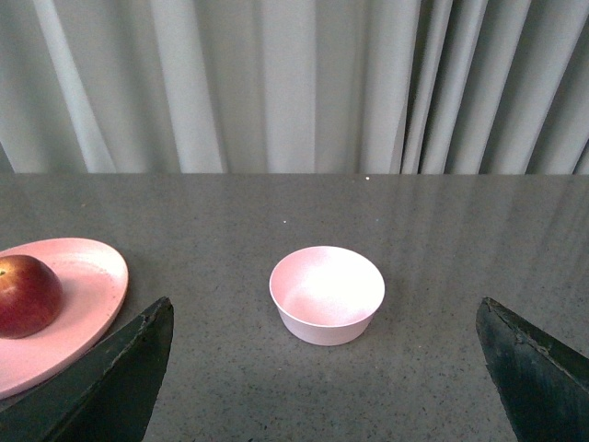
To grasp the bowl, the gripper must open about 0.118 m.
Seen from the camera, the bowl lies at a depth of 0.441 m.
